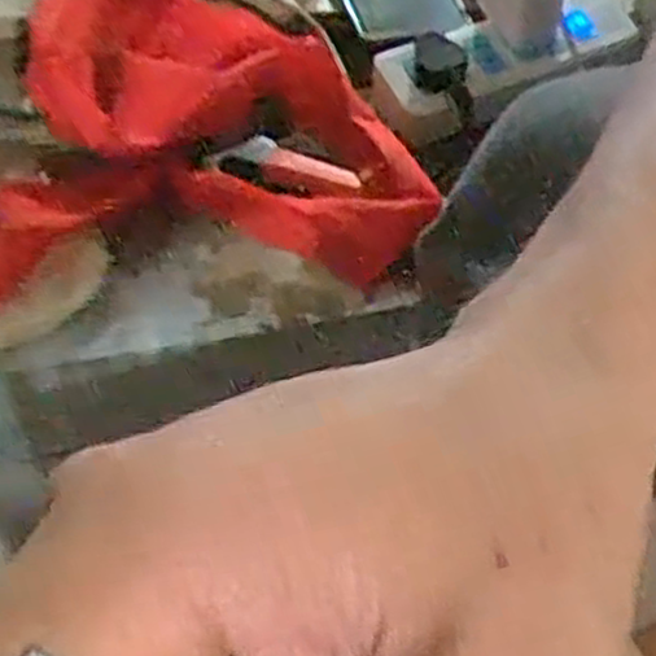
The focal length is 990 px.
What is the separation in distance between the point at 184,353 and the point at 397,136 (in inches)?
7.96

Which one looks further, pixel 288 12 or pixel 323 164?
pixel 288 12

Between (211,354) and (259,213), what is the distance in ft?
0.270

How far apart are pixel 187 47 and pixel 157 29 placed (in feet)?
0.069

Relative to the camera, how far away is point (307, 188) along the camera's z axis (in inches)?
22.48

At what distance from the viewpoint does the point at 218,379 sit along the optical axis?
1.707 feet

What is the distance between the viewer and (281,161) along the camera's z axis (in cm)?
57.9

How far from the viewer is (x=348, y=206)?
0.525m

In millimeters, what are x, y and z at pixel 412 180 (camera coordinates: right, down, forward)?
(47, -81, 546)

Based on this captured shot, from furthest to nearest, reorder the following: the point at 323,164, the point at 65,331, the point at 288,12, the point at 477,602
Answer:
the point at 288,12, the point at 323,164, the point at 65,331, the point at 477,602

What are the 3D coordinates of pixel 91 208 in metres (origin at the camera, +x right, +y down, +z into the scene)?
(-0.120, -0.061, 0.522)

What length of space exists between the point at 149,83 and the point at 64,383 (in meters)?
0.184

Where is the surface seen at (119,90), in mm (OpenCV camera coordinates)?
(-117, -134, 581)

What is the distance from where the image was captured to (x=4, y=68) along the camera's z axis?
70.5 centimetres

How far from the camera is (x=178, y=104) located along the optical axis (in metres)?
0.586

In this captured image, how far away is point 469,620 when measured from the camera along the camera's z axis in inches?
4.74

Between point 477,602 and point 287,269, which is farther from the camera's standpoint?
point 287,269

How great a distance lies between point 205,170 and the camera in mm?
552

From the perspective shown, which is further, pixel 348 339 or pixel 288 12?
pixel 288 12

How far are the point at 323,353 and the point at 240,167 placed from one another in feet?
0.387

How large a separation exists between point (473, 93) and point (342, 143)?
3.66 inches

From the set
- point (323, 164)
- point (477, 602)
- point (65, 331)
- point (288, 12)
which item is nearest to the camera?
point (477, 602)

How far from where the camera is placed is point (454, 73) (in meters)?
0.619
